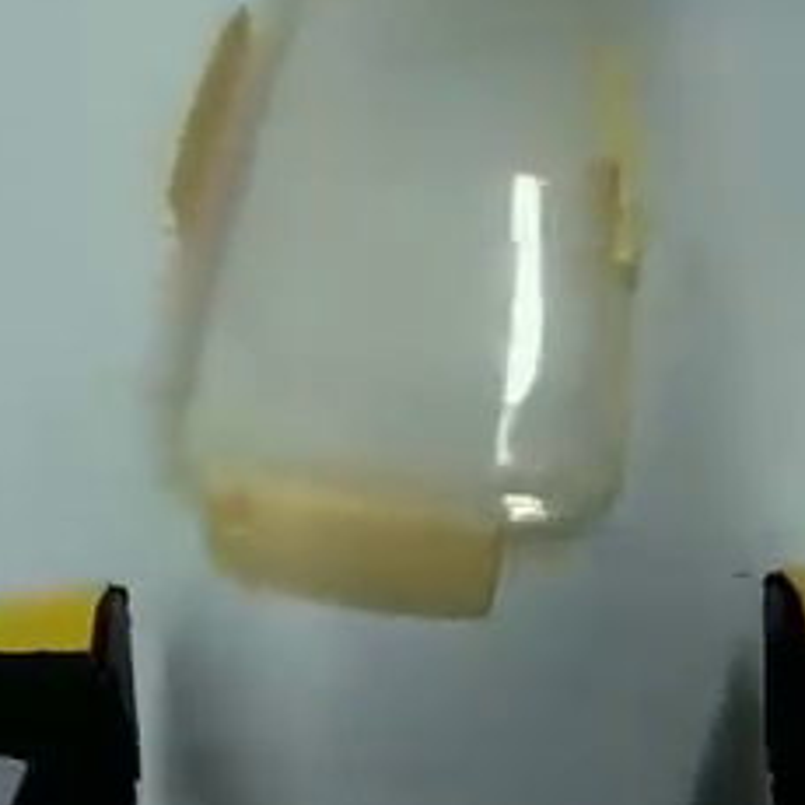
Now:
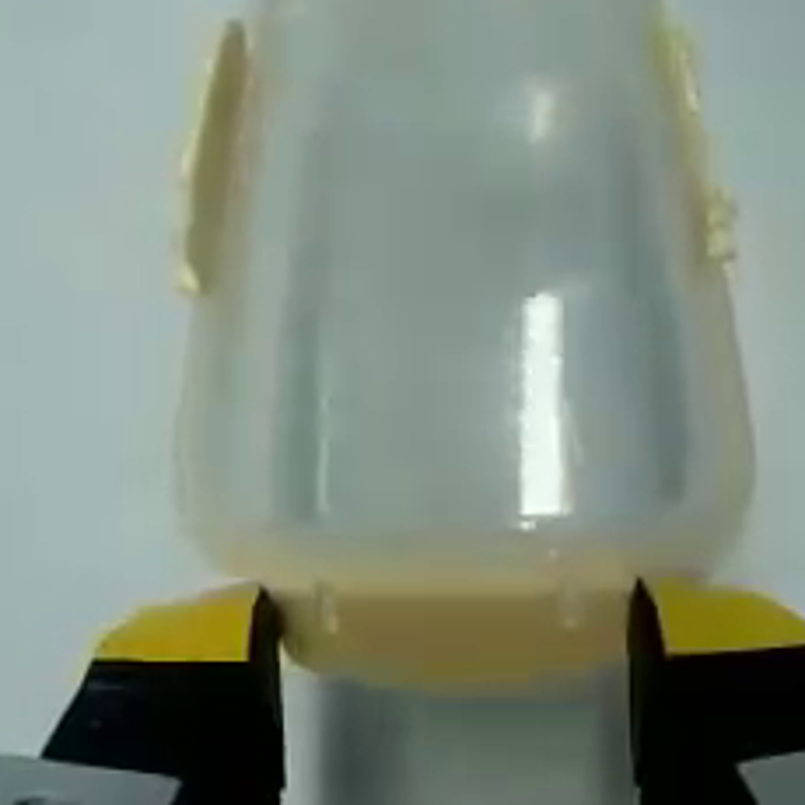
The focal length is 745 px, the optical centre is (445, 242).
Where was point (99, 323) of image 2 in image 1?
out of view
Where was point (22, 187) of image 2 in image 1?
out of view
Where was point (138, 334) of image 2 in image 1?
out of view
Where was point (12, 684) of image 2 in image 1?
out of view
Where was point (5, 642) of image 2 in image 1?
out of view
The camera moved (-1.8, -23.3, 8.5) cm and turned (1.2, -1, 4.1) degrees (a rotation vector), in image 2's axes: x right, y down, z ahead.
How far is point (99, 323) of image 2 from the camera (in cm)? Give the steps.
Same point in image 1: out of view, so can't triangulate
Depth ~ 23.5 cm
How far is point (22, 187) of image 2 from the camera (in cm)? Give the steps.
Same point in image 1: out of view, so can't triangulate
Depth ~ 27.2 cm
